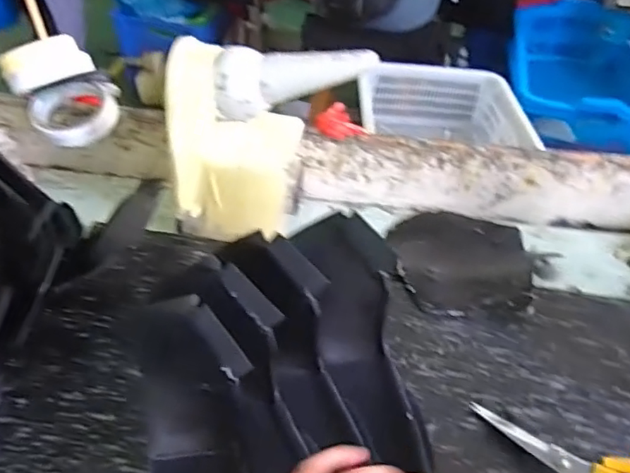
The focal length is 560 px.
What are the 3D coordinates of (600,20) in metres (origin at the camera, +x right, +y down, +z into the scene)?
(0.968, -0.733, 1.903)

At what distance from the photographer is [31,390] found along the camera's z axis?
0.482 meters

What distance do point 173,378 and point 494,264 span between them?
1.161 feet

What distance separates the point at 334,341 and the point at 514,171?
0.336 meters

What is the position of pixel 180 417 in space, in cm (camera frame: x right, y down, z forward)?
(-9.1, 12.3, 38.2)

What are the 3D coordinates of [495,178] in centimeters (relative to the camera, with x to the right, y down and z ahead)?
(21.1, -6.7, 65.5)

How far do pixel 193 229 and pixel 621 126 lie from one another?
148.7 cm

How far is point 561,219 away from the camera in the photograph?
67.9 cm

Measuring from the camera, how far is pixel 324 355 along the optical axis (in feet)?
1.430

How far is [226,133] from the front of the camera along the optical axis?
548 millimetres

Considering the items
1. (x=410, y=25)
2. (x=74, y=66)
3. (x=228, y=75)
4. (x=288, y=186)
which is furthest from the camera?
(x=410, y=25)

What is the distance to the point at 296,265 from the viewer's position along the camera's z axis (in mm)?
394

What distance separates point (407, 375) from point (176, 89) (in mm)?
338

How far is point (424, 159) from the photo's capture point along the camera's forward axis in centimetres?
64.6

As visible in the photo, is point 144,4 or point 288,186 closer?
point 288,186

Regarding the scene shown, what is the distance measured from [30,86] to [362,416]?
53.6 centimetres

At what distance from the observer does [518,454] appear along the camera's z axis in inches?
17.60

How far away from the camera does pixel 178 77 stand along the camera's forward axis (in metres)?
0.528

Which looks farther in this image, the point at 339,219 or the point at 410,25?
the point at 410,25

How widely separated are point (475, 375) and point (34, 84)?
1.908 feet

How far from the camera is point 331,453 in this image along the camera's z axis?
34.6cm

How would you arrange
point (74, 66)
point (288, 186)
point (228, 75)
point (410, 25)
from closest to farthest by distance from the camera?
point (228, 75), point (288, 186), point (74, 66), point (410, 25)

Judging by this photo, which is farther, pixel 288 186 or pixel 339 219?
pixel 288 186
